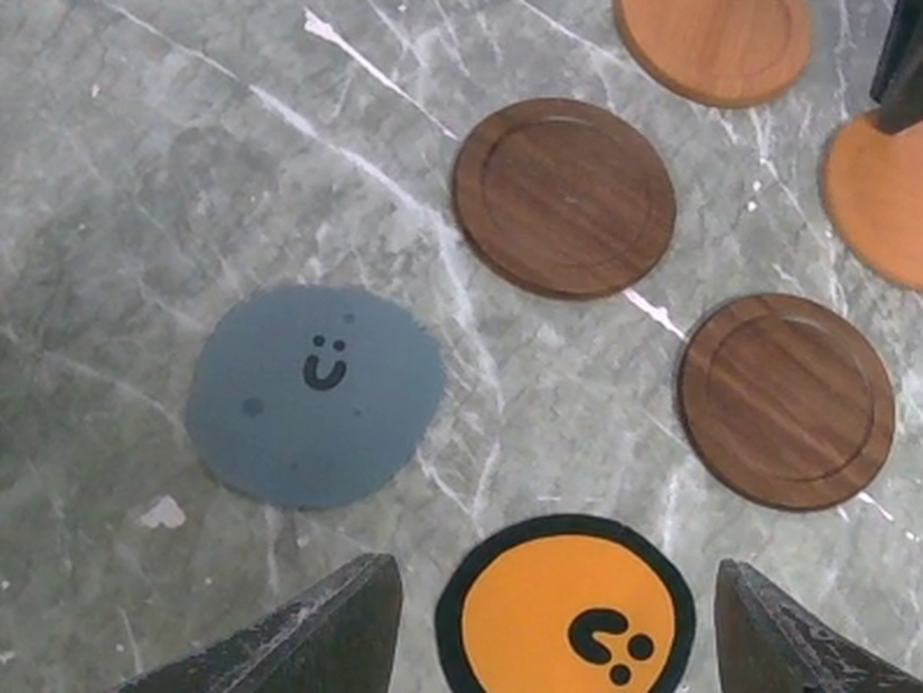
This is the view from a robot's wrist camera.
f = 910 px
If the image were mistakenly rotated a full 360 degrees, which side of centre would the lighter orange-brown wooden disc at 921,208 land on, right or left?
right
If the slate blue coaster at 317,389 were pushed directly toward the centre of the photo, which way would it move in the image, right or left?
right
